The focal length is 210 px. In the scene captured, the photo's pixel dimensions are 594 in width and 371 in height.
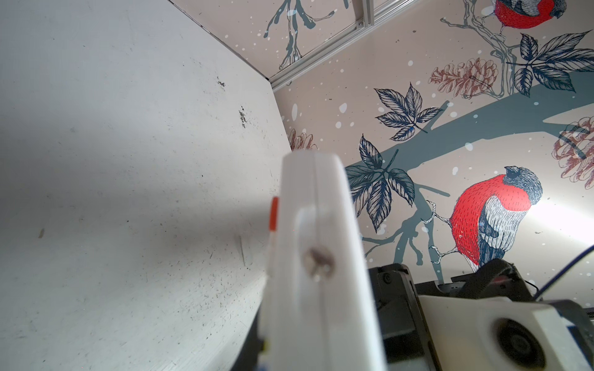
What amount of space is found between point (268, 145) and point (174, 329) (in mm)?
485

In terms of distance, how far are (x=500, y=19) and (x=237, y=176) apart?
2.814 feet

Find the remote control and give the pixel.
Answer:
[315,257]

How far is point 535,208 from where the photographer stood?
0.587 meters

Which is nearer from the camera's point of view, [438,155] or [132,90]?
[132,90]

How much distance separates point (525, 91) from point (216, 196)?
858mm

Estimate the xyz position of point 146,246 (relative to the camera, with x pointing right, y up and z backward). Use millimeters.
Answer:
(-184, -76, -258)

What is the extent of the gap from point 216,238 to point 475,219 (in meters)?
0.748

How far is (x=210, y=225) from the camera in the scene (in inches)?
13.96

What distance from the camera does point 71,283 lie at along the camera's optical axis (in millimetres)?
192

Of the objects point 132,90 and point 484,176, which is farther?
point 484,176

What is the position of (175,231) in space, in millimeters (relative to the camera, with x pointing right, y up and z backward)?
(-172, -68, -297)

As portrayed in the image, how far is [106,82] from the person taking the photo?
0.279 meters

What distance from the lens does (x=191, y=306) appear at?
0.926 ft

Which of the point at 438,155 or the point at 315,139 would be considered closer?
the point at 438,155

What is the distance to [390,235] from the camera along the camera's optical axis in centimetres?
74.4

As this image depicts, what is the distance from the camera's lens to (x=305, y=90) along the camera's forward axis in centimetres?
86.0

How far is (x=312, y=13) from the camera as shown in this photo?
26.09 inches
